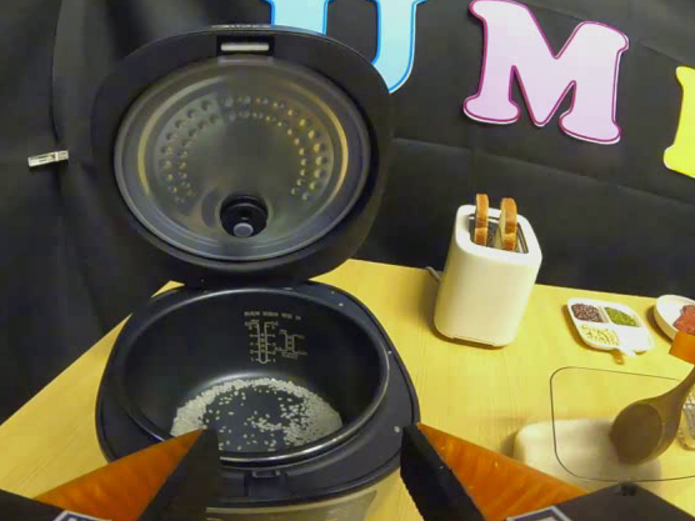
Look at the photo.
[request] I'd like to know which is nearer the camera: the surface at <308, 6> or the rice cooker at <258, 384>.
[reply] the rice cooker at <258, 384>
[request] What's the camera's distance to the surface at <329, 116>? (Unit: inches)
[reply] about 11.2 in
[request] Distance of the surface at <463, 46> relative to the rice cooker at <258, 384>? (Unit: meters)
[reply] about 0.747 m
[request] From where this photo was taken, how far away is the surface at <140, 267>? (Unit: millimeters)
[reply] about 938 mm
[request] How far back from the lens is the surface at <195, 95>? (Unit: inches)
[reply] about 9.8 in
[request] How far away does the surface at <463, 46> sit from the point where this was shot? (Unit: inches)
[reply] about 25.8 in
